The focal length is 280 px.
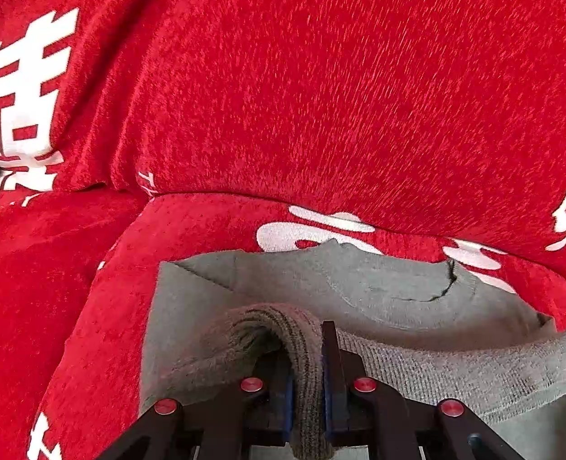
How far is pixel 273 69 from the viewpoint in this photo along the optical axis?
8.15 inches

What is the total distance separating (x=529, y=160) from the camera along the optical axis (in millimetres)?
200

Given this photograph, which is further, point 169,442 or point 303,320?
point 303,320

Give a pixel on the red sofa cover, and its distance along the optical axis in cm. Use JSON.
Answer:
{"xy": [353, 84], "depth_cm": 20.2}

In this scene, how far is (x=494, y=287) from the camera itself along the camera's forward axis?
25.5 centimetres

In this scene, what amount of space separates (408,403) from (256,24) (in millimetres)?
265

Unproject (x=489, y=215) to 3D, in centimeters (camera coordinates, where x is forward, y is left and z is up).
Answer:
(25.3, -23.0, 2.3)

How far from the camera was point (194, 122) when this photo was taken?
0.249 meters

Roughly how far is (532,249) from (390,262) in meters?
0.239

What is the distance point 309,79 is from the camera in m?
0.207

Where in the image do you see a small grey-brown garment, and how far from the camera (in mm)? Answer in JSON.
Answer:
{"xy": [399, 293], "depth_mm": 245}

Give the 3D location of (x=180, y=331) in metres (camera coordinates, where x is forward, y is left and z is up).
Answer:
(0.194, 0.080, -0.075)

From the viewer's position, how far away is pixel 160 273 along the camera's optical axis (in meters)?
0.222

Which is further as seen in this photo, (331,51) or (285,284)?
(285,284)

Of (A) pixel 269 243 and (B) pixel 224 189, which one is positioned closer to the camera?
(A) pixel 269 243

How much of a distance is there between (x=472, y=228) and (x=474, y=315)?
10.7cm

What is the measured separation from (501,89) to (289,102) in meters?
0.199

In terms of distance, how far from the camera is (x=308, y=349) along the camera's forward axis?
3.73 inches

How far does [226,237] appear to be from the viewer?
28.6 cm
